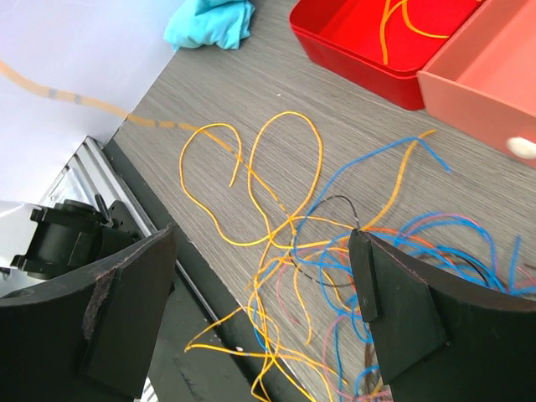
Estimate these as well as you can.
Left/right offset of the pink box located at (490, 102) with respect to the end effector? right 158 mm
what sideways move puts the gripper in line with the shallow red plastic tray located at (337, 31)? right 86 mm
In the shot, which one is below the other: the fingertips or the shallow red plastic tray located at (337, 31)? the fingertips
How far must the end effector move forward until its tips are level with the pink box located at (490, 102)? 118 mm
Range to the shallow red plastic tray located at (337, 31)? 403 mm
